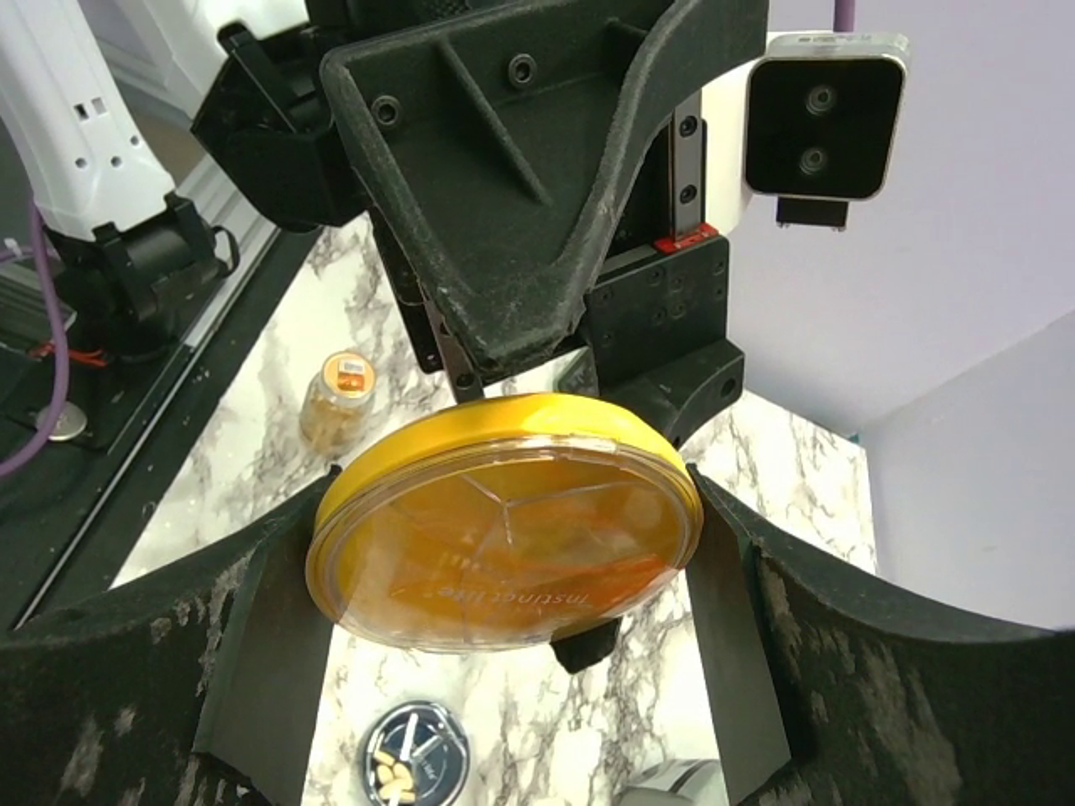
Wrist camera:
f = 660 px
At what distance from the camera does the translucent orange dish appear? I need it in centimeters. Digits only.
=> 11.2
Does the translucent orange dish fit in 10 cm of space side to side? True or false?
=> true
